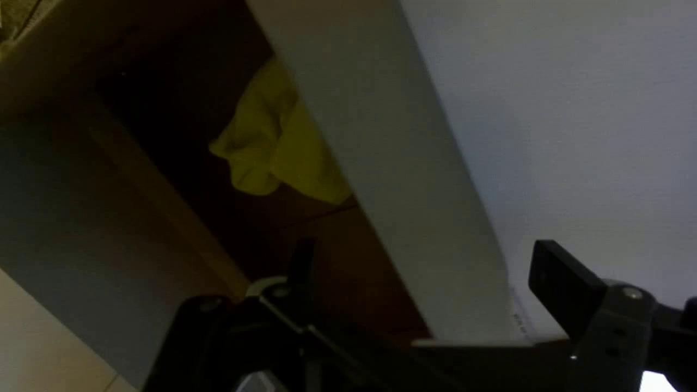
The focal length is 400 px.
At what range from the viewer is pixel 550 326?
0.60 m

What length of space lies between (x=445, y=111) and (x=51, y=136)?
0.41 metres

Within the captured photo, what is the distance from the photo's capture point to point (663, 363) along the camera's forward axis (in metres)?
0.11

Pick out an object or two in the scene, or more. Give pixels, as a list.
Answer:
- cardboard box (392, 163)
- yellow-green towel (272, 144)

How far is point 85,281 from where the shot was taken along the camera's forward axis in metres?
0.42

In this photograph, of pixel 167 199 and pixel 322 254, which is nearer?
pixel 167 199

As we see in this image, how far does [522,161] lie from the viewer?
45.9 cm

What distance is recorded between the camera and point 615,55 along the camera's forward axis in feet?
1.22

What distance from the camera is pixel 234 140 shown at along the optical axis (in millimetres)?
461

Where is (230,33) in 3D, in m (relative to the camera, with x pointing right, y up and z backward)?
(-0.131, 0.180, -0.437)

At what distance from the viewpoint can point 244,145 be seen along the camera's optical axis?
0.46 m

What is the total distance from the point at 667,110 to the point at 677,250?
186mm

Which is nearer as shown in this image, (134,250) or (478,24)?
(478,24)

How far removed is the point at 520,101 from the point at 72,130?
464 mm

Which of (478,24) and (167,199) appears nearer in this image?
(478,24)

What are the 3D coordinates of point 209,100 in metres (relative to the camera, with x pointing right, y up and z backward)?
(-0.172, 0.119, -0.487)

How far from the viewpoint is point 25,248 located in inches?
15.31

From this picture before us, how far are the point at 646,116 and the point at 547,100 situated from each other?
9.3 cm
